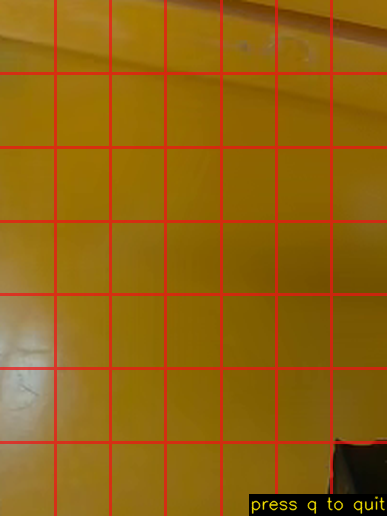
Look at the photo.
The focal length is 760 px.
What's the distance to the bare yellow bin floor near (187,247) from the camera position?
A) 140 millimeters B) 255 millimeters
B
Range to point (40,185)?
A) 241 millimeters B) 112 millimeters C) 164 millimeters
A
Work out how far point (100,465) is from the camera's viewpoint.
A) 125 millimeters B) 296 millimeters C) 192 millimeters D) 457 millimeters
B
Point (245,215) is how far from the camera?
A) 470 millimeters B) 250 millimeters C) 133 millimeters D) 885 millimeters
B
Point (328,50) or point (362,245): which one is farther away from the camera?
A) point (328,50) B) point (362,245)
B
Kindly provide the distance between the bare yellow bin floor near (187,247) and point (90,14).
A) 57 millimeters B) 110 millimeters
B
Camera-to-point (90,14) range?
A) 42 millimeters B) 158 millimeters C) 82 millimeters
B
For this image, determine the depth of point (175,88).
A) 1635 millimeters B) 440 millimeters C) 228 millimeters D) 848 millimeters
C
